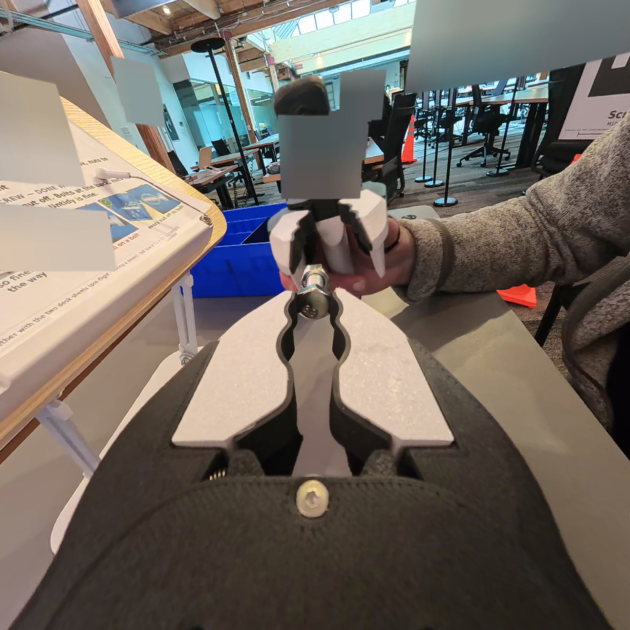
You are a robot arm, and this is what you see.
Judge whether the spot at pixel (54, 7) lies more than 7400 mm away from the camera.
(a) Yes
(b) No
b
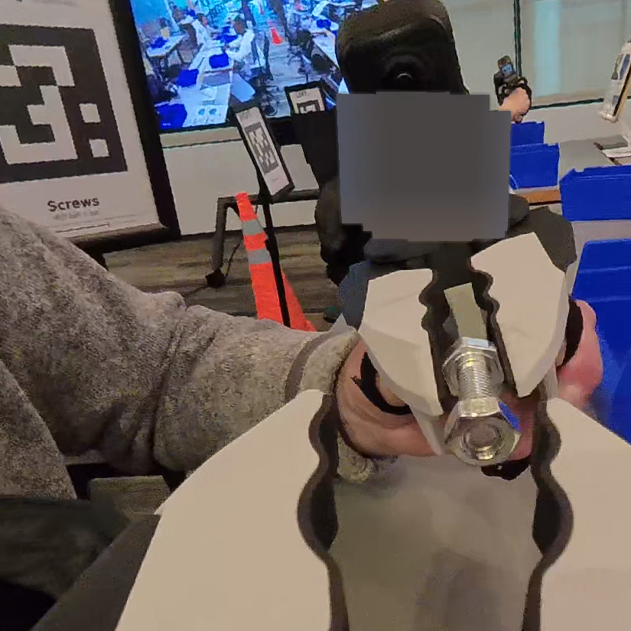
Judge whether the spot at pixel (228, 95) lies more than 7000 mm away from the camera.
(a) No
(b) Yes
a
